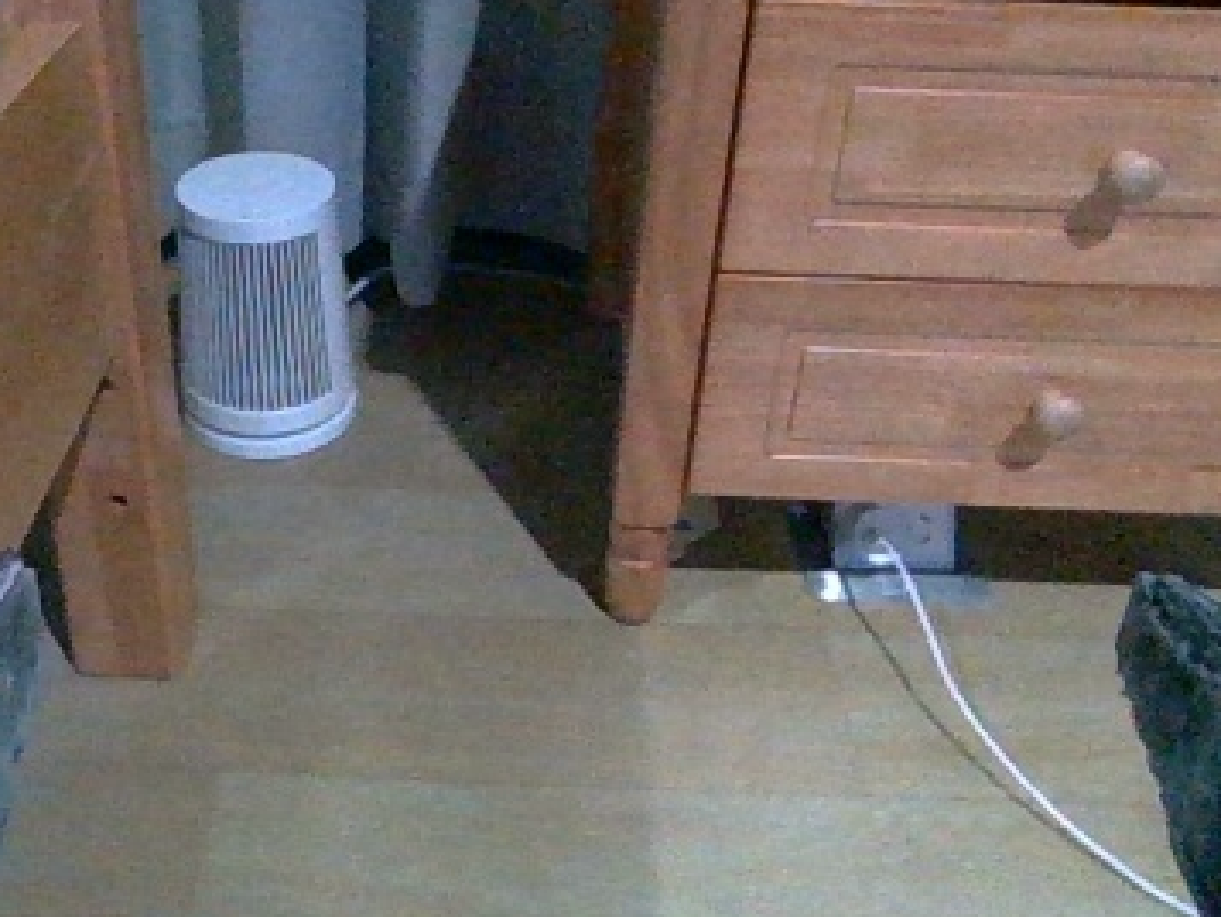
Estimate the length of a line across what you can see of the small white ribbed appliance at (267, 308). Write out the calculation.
True span ≈ 21.2 cm
Opposite edges: (264, 151), (271, 456)
Apparent span = sqrt((271 - 264)^2 + (456 - 151)^2) = 305 px
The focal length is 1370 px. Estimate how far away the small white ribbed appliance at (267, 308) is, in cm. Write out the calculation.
Distance = focal length * true span / apparent span = 1370 * 21.2 / 305 = 95.2 cm
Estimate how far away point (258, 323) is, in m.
0.912
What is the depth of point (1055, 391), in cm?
71.5
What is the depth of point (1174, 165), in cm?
64.0
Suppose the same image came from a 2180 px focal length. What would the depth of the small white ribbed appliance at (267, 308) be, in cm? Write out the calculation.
Distance = focal length * true span / apparent span = 2180 * 21.2 / 305 = 151.5 cm
